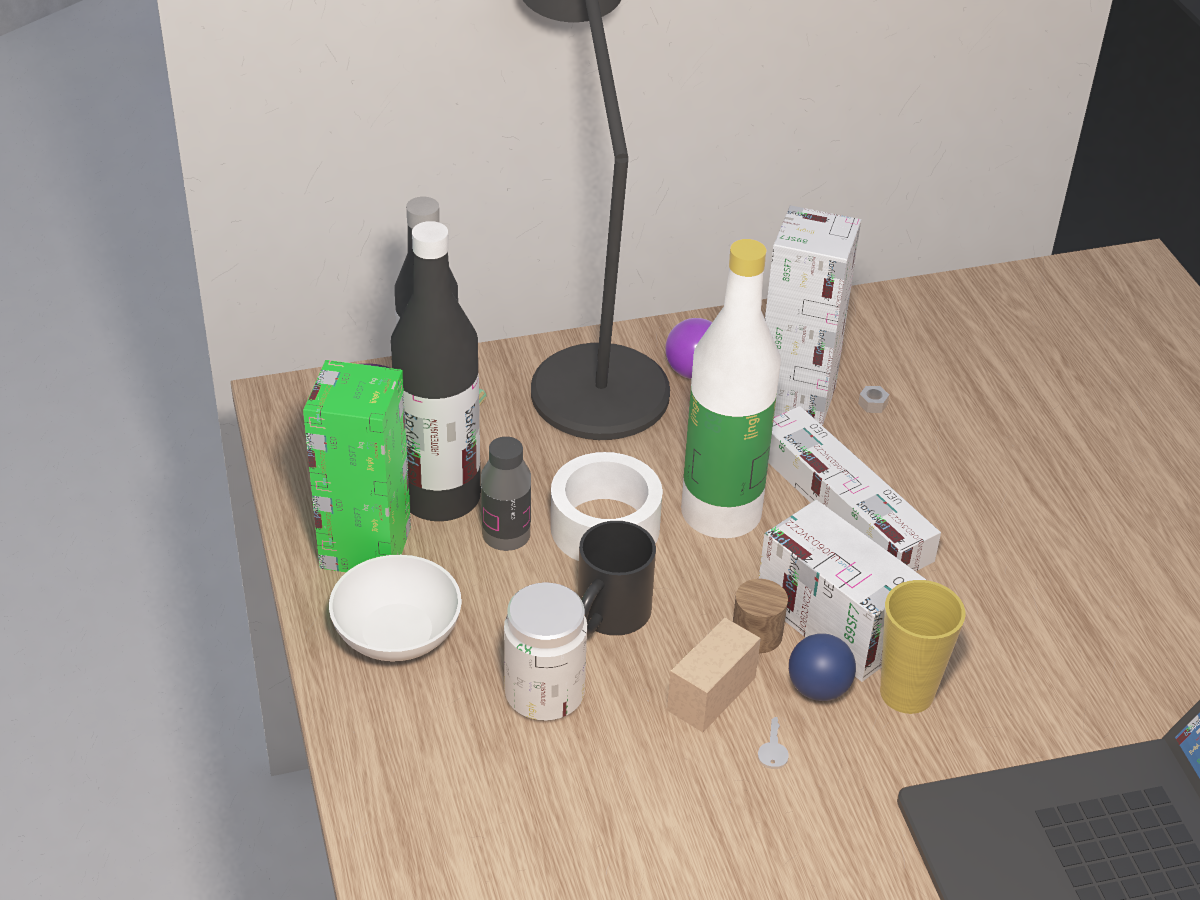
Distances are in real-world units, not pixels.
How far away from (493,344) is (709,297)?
0.426 metres

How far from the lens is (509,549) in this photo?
5.527 ft

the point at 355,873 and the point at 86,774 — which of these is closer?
the point at 355,873

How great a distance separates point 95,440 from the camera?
3.125 m

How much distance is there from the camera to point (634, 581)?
157.2 centimetres

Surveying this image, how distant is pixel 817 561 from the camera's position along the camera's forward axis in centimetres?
156.9

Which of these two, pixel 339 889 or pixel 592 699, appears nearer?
pixel 339 889

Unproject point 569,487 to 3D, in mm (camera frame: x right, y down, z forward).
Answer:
(-28, 35, 1701)

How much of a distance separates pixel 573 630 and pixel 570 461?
26.5 cm

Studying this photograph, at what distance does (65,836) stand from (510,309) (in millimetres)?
1003

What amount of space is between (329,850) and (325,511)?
12.24 inches

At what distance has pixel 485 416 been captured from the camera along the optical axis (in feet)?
5.975

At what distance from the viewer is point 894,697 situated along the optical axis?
1.549 m

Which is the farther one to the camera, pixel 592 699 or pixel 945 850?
pixel 592 699

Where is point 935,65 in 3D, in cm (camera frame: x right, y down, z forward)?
(38.3, -43.9, 210.7)

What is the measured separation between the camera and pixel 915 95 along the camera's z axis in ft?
6.979

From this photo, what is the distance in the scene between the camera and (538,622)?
1.480m

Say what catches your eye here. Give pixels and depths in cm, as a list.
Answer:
- box [849, 488]: 170.3 cm
- bottle [732, 406]: 159.7 cm
